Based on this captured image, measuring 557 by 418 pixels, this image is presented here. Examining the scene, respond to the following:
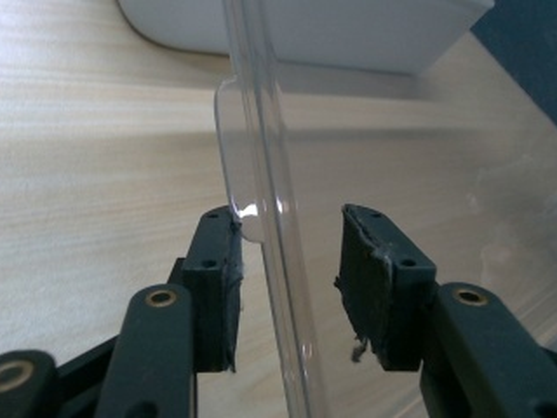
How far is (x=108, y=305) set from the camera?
13.0 centimetres

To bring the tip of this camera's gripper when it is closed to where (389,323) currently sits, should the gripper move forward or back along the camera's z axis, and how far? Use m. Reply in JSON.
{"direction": "back", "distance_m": 0.035}

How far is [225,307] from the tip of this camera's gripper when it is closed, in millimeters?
42

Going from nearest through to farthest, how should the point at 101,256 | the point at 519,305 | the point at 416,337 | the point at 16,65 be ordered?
the point at 416,337, the point at 101,256, the point at 16,65, the point at 519,305

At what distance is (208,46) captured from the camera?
0.226m

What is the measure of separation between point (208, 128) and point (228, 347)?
149 mm

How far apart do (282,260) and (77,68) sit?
0.156 metres

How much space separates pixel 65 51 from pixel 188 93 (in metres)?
0.064

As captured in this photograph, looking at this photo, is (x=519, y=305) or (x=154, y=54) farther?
(x=519, y=305)

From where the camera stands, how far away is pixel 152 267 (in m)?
0.146

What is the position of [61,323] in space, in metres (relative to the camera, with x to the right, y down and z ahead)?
(-0.071, 0.037, 0.119)

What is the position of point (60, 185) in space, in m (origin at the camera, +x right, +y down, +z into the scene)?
(-0.087, -0.009, 0.144)

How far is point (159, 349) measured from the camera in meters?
0.057

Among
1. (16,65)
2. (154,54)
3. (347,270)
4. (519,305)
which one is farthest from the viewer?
(519,305)

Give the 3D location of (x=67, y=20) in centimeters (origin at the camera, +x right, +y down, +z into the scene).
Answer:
(-11.3, -10.1, 19.4)

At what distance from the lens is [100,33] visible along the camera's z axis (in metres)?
0.201

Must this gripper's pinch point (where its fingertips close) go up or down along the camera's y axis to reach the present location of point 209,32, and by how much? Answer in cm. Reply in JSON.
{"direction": "up", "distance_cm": 11.0}

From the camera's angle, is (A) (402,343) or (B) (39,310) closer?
(A) (402,343)

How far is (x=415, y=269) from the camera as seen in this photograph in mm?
75

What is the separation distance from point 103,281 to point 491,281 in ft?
0.760

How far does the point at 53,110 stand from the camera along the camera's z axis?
0.160 meters

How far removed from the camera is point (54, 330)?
0.117m

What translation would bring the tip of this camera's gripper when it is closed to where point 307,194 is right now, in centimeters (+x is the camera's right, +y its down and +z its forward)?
(1.0, -1.4, 8.5)

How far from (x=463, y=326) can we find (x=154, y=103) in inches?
7.02

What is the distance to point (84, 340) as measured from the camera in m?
0.120

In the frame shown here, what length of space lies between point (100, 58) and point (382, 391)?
209mm

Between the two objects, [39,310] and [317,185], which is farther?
[317,185]
